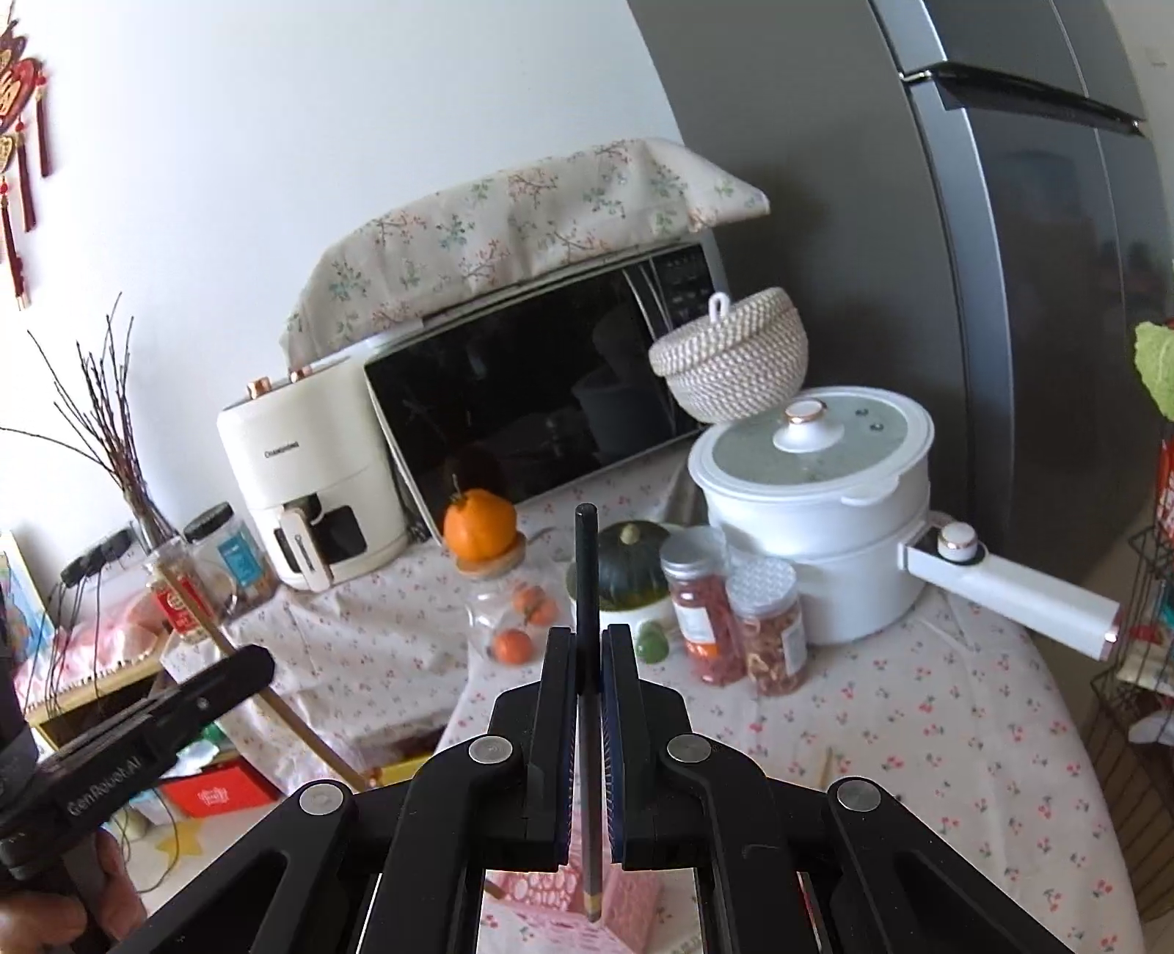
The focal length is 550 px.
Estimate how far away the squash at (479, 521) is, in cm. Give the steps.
Physical size ≈ 7.8 cm
Endpoints: (479, 489), (479, 562)
Apparent size = 562 - 489 = 73 px
Depth = focal length × physical size / apparent size = 550 × 7.8 / 73 = 58.8 cm
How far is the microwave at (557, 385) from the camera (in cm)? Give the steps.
Physical size ≈ 25.7 cm
Endpoints: (520, 286), (590, 473)
Apparent size = √((590 - 520)² + (473 - 286)²) = 200 px
Depth = focal length × physical size / apparent size = 550 × 25.7 / 200 = 70.7 cm
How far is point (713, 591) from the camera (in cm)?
44.4
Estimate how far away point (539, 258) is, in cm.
59.2
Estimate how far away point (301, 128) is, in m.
0.71
